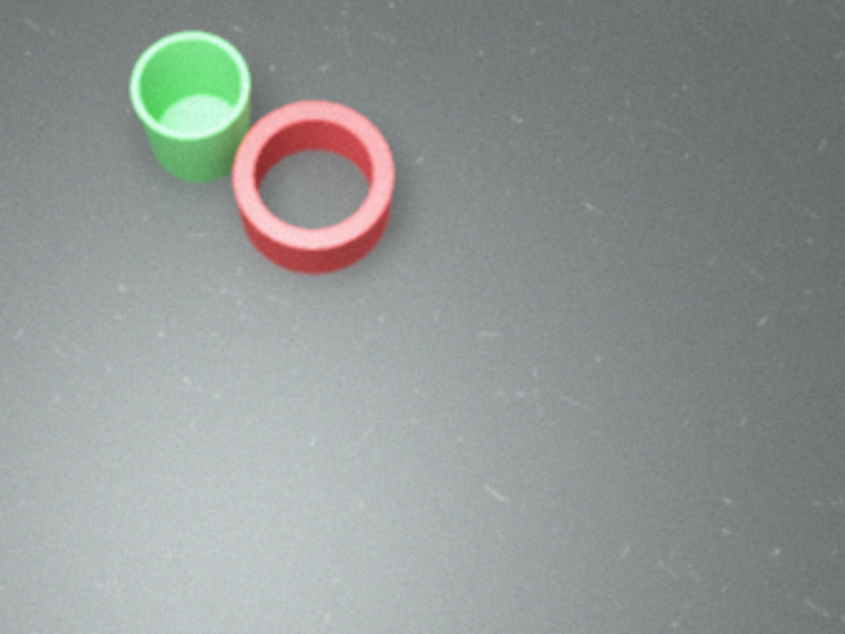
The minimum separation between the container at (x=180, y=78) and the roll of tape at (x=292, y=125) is 0.5 cm.
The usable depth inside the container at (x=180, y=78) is 7.5 cm.
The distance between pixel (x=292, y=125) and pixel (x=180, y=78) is 8.5 cm.
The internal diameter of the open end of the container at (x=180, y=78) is 6.5 cm.
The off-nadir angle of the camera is 18 deg.
